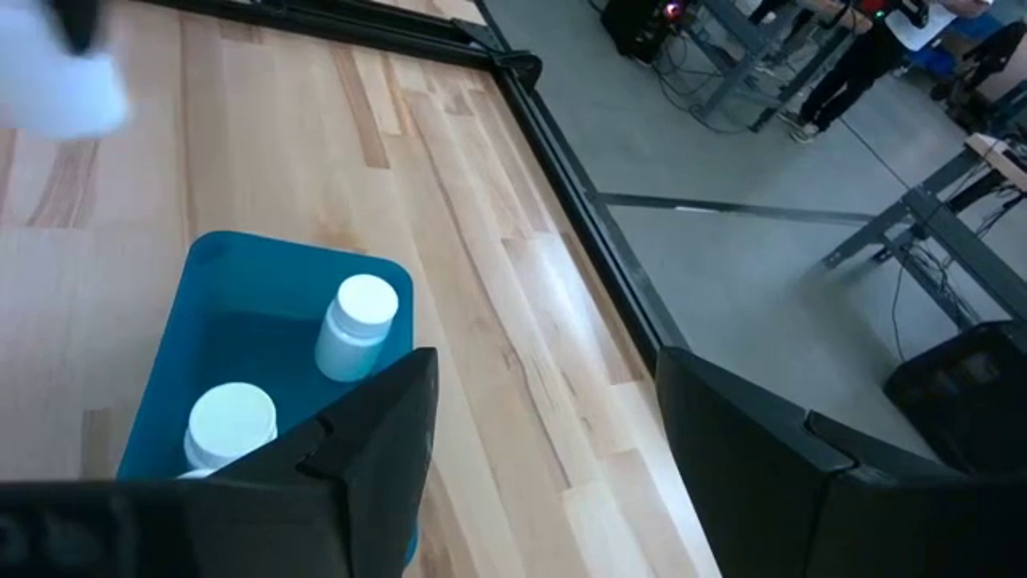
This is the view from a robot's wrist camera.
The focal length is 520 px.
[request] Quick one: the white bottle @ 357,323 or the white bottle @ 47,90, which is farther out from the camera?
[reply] the white bottle @ 357,323
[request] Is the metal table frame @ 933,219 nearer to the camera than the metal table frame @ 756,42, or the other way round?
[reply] the metal table frame @ 933,219
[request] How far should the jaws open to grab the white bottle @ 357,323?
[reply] around 3.7 centimeters
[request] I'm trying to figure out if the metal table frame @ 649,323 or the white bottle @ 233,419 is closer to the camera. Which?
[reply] the white bottle
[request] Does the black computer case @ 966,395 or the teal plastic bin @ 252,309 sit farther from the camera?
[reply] the black computer case
